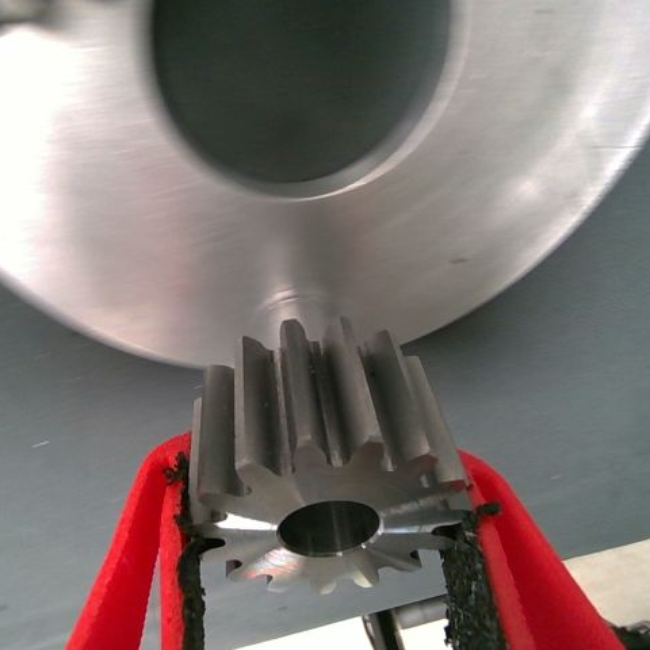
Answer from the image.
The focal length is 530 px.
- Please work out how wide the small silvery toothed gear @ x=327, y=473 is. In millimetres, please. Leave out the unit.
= 37
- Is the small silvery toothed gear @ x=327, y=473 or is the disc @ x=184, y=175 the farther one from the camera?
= disc
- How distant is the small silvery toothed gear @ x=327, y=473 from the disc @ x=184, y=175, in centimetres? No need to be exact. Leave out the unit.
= 6
